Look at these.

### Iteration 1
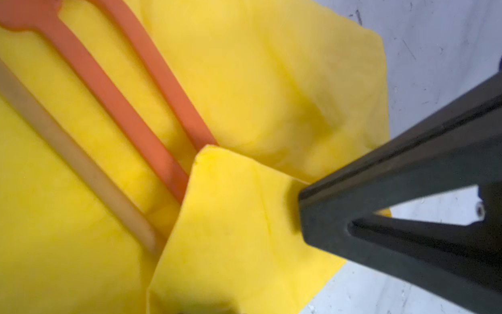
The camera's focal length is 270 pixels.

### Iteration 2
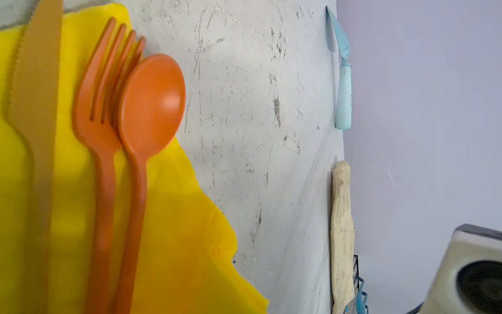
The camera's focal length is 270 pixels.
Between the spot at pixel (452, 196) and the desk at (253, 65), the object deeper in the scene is the spot at pixel (452, 196).
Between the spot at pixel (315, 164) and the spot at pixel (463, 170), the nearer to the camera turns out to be the spot at pixel (315, 164).
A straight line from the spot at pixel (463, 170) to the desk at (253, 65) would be 541 millimeters long.
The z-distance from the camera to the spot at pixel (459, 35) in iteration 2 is 570 millimeters.
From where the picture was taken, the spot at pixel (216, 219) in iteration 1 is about 90 millimeters away.
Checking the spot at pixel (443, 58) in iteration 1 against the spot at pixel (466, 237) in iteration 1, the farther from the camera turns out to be the spot at pixel (443, 58) in iteration 1.
